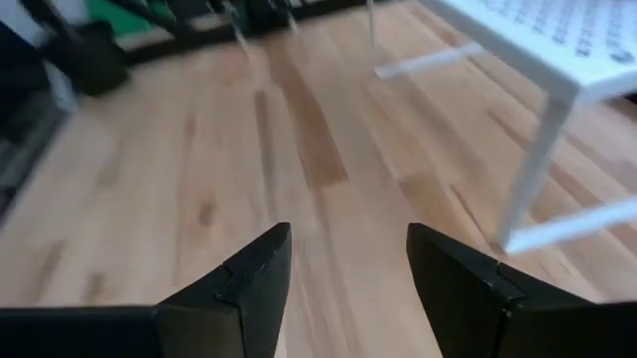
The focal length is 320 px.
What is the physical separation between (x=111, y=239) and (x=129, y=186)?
0.078m

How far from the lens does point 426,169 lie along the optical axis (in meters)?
0.333

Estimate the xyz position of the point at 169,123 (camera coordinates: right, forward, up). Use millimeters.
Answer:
(-230, 476, 87)

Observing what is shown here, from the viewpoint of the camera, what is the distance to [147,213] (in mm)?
355

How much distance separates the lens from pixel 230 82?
21.06 inches

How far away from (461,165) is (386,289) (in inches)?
6.13

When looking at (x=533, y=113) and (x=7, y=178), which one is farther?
(x=7, y=178)

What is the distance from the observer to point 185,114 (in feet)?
1.595

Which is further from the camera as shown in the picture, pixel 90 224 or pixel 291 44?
pixel 291 44

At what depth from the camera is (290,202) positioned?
1.090 feet

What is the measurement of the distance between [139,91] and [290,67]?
272 mm

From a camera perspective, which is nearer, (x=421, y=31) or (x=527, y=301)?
(x=527, y=301)

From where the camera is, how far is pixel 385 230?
291 mm

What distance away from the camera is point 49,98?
1.964 feet

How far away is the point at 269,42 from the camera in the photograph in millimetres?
615

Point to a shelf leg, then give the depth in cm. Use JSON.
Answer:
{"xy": [527, 170], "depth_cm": 19.7}

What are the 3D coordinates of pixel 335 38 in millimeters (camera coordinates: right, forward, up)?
(20, 582, 262)

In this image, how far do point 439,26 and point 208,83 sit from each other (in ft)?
1.334
